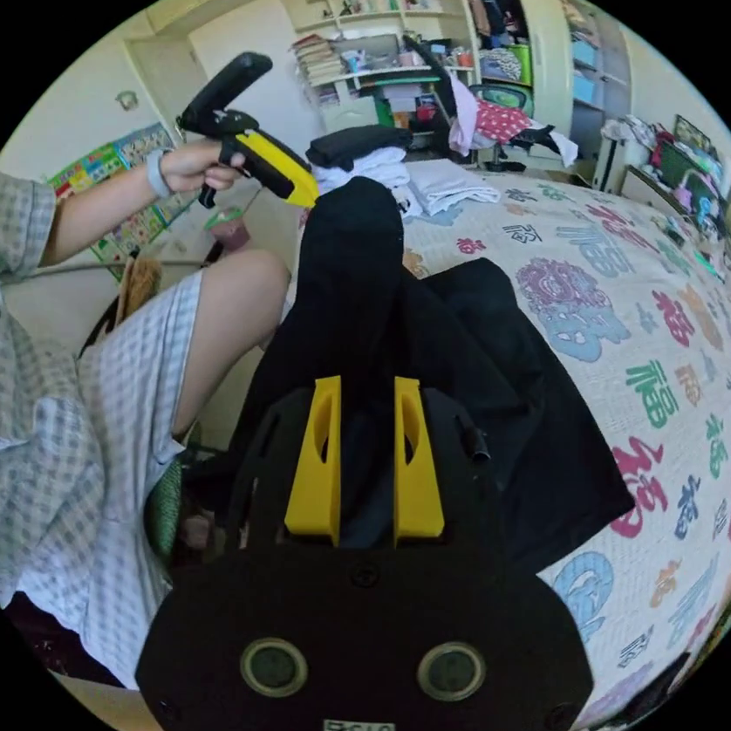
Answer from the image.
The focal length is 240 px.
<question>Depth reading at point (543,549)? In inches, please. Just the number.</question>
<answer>5.8</answer>
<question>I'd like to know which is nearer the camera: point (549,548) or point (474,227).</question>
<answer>point (549,548)</answer>
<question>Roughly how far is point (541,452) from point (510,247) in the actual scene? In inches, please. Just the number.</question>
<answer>13.2</answer>
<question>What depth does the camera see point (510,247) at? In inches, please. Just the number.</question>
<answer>13.8</answer>
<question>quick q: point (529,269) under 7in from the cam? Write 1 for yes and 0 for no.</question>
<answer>0</answer>
